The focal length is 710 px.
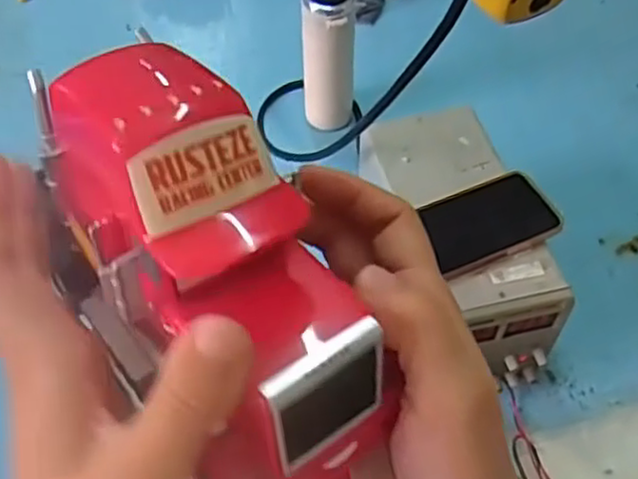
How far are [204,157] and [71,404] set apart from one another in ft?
0.255

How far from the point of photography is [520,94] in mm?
1105

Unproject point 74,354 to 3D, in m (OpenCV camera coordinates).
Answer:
(-0.070, 0.033, 0.203)

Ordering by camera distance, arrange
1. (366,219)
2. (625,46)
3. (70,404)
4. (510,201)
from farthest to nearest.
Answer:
(625,46)
(510,201)
(366,219)
(70,404)

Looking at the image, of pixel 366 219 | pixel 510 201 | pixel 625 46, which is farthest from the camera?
pixel 625 46

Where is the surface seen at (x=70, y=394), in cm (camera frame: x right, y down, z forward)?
(-6.9, 4.3, 19.8)

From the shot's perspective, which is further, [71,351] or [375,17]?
[375,17]

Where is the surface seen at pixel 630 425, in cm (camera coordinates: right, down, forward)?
(31.1, 18.5, 72.2)

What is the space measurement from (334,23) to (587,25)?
1.589 feet

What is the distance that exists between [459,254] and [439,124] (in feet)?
0.500

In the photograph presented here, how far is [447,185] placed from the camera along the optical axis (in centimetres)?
71.9

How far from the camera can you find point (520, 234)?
68.5 centimetres

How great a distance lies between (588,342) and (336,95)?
422mm

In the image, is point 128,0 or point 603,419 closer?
point 603,419

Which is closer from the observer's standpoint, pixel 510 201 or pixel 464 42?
pixel 510 201

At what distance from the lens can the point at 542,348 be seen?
69.3 cm

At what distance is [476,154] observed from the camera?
741 millimetres

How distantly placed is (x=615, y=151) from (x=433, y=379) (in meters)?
0.904

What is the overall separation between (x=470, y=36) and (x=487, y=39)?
0.027 m

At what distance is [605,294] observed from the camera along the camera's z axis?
0.810 metres

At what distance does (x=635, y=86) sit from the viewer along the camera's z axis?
103.1cm

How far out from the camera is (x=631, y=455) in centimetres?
70.0

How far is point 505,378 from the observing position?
2.373 feet
